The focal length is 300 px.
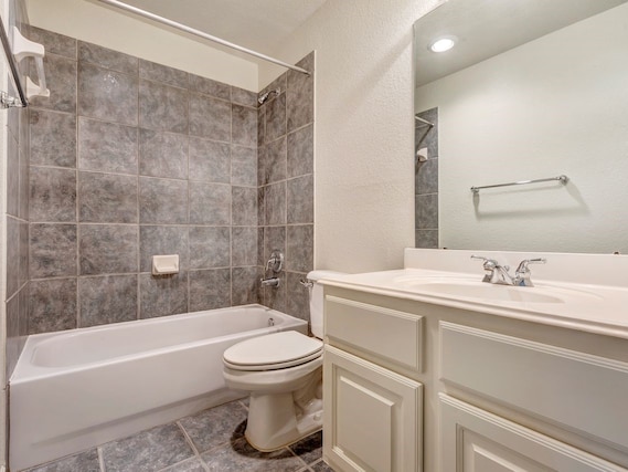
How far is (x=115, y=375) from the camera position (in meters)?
1.35

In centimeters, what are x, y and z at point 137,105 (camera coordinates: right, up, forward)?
(-117, 86, 194)

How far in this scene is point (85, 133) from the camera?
177 cm

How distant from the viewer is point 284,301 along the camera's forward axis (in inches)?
86.0

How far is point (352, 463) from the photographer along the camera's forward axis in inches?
39.0

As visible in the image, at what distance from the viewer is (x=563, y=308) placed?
2.07 feet

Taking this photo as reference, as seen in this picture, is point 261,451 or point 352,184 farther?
point 352,184

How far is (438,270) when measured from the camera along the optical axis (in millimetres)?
1277

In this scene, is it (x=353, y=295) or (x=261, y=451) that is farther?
(x=261, y=451)

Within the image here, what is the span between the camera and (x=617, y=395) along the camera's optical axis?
1.69 feet

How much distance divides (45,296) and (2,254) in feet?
2.70

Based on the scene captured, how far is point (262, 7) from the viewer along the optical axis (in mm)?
1850

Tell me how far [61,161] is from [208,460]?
5.86ft

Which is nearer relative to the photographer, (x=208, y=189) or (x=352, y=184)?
(x=352, y=184)

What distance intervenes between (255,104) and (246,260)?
1284 millimetres

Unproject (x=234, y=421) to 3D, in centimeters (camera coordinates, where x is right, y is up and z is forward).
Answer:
(-42, -97, 155)

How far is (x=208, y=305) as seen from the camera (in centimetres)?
223

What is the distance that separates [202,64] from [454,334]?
2408 mm

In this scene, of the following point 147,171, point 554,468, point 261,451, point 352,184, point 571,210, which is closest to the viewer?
point 554,468

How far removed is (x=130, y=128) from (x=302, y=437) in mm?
2081

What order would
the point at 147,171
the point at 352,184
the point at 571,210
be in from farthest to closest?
the point at 147,171, the point at 352,184, the point at 571,210

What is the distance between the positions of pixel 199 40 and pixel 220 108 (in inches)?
18.8

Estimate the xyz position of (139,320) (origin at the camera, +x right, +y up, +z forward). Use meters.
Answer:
(-1.16, -0.56, 1.95)
